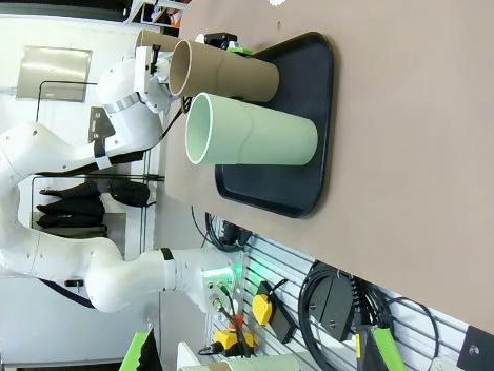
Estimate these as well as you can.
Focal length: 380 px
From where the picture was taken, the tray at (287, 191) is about 0.563 metres away.
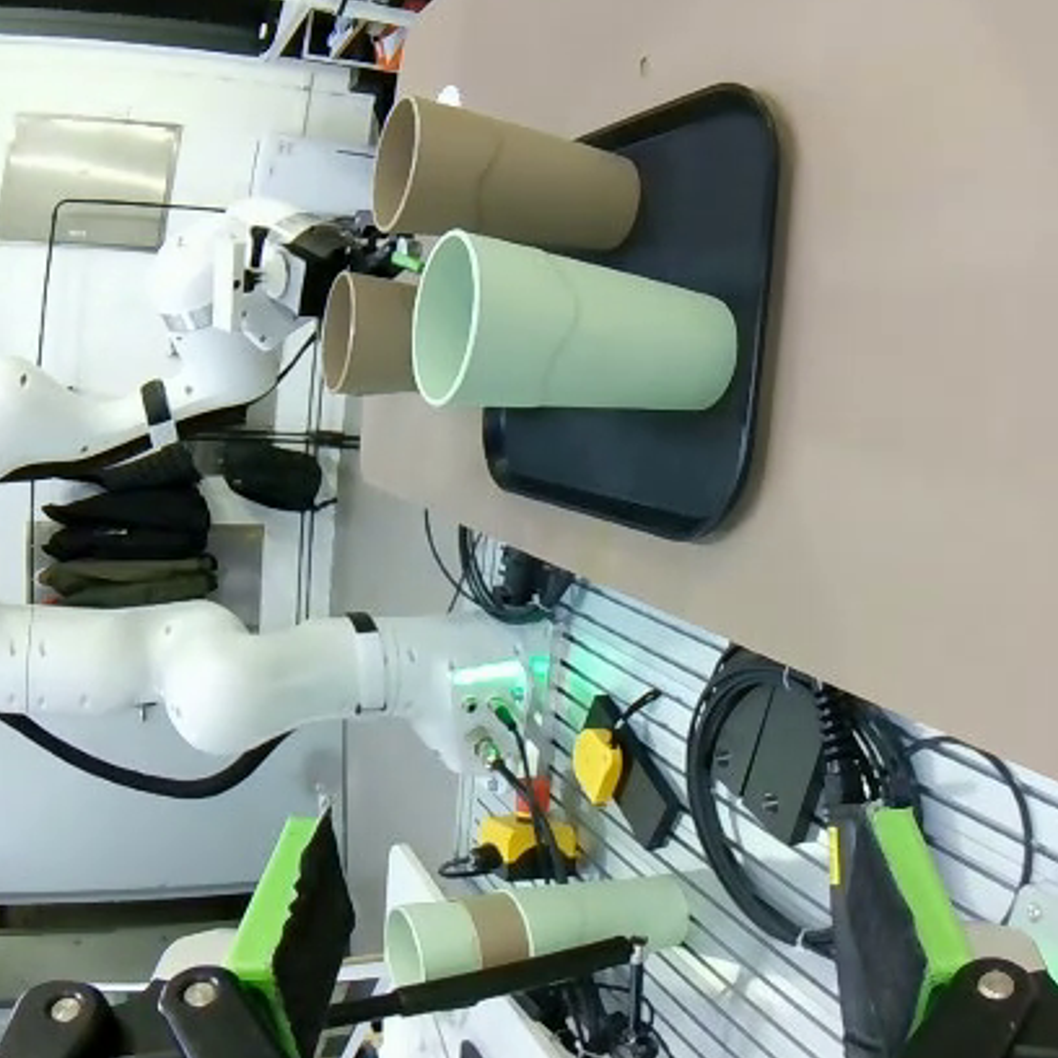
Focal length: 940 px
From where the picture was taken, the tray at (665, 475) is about 0.558 metres away.
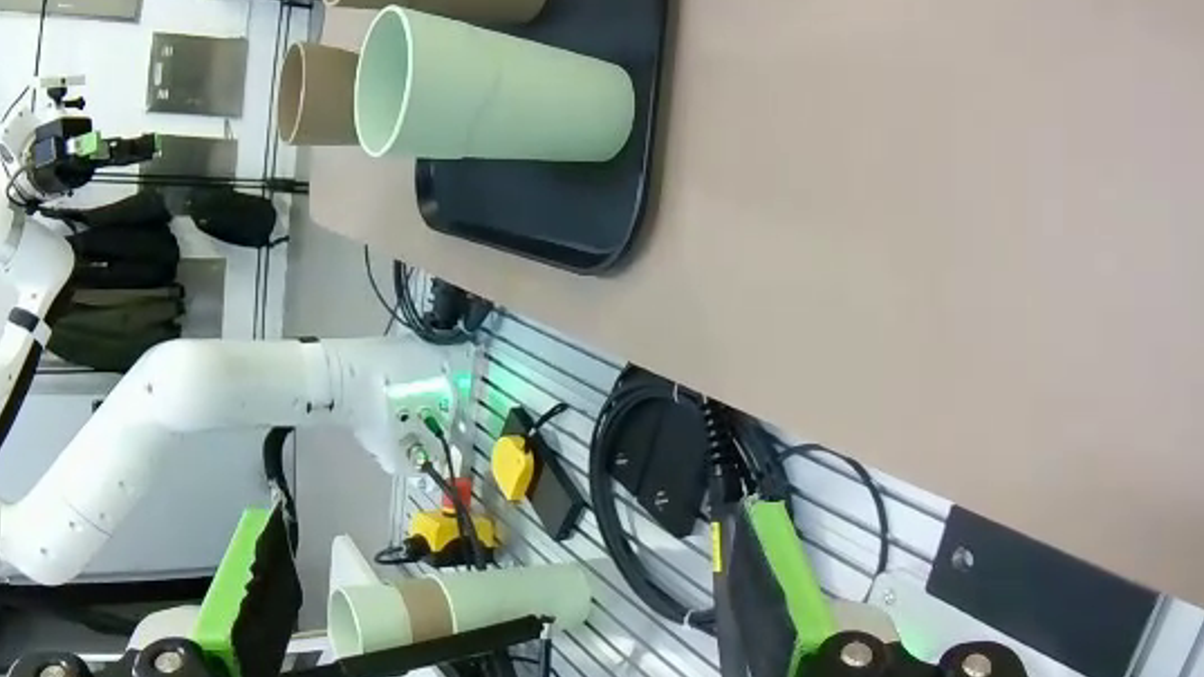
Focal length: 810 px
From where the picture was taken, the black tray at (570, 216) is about 0.562 metres away.
